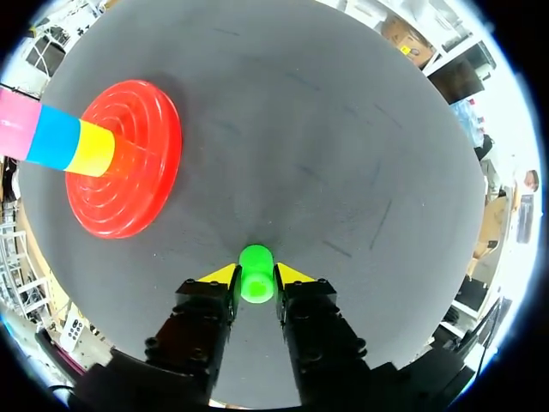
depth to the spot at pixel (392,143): 15.9cm
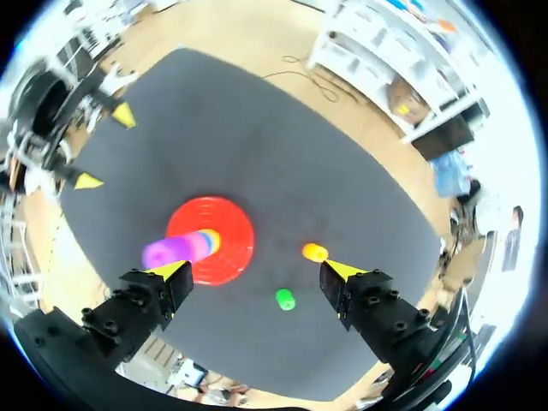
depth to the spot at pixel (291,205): 35.7cm
